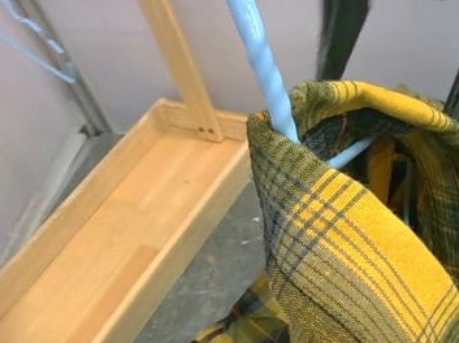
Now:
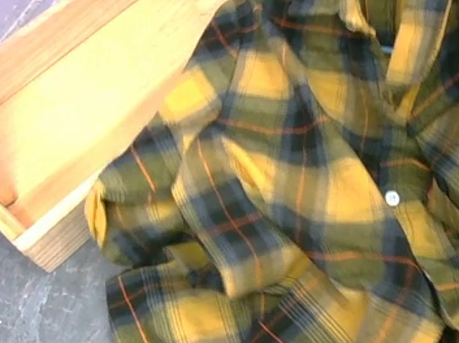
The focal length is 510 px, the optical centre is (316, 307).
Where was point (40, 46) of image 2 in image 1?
[26, 267]
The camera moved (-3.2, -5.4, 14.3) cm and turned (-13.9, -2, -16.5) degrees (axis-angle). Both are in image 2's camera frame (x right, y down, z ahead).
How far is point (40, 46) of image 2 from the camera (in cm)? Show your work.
Same point in image 1: (26, 267)
Lens distortion: small
Corrected for the turn = (26, 267) rotated by (13.9, 2, 16.5) degrees = (72, 57)
Parallax in x = 72 - 40 = 32 px
Pixels from centre = 72 - 316 = -244 px
Depth = (focal length · move right - pixels from centre · move ahead) / parallax = (510 · (-3.2) - (-244) · 14.3) / 32 = (-1632 - (-3489.2)) / 32 = 1857.2 / 32 = 58.0 cm
